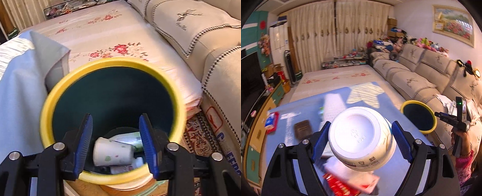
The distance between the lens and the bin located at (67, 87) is 11.1 in.
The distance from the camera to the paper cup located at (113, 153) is 12.8 in.
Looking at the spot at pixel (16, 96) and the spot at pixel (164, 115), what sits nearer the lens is the spot at pixel (16, 96).
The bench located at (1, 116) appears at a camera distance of 7.3 in.
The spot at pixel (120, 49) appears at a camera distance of 44.8 in.
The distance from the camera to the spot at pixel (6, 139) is 6.4 in.
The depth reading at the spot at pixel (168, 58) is 39.0 in.
